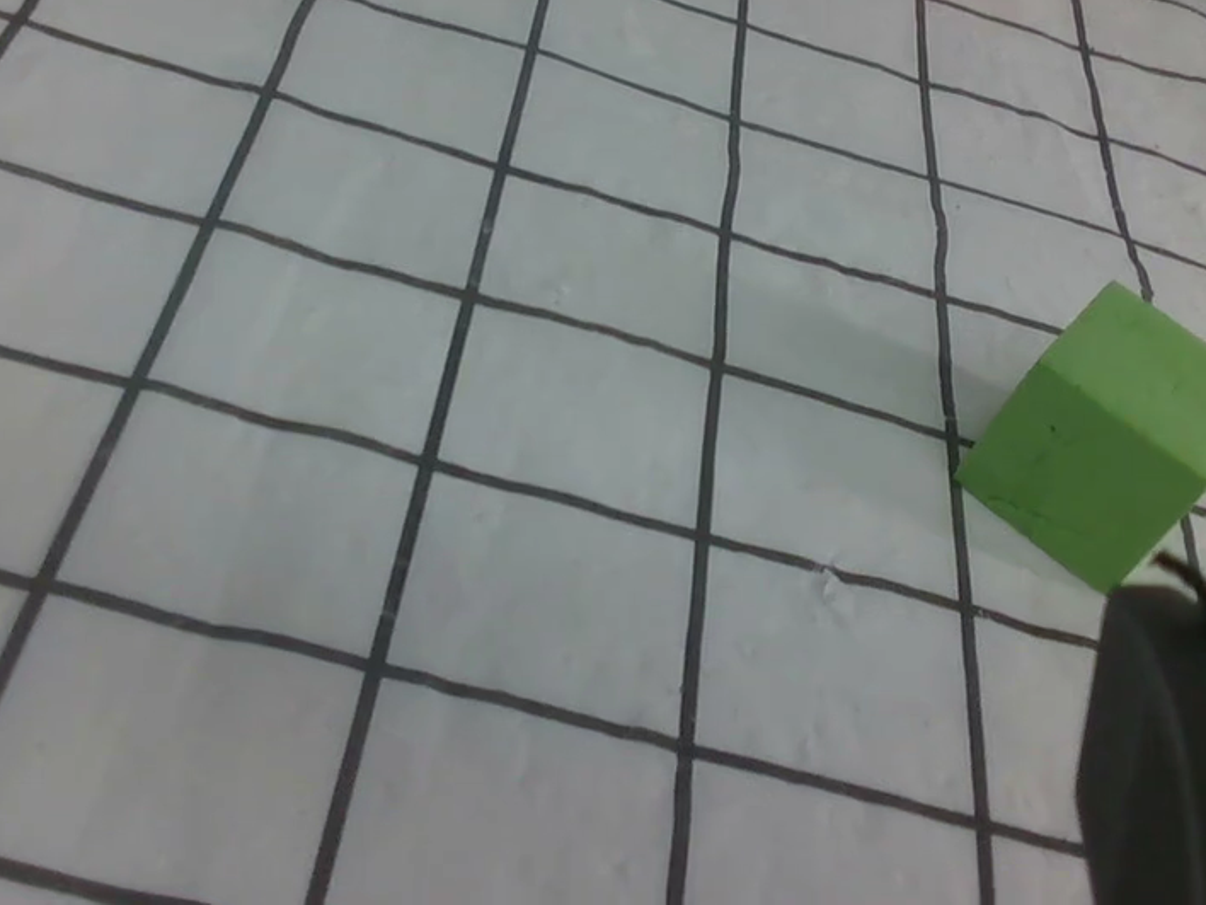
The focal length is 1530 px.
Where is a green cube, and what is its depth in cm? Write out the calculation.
Pixel: (1113, 454)
Edge pixels: (1032, 541), (1193, 334)
Size in pixels = √((1193 − 1032)² + (541 − 334)²) = 262 px
Physical size ≈ 4.8 cm
Distance from the camera = focal length × physical size / size in pixels = 1530 × 4.8 / 262 = 28.0 cm
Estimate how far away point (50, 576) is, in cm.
21.9
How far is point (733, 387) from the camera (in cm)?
29.3
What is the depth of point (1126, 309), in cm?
28.3
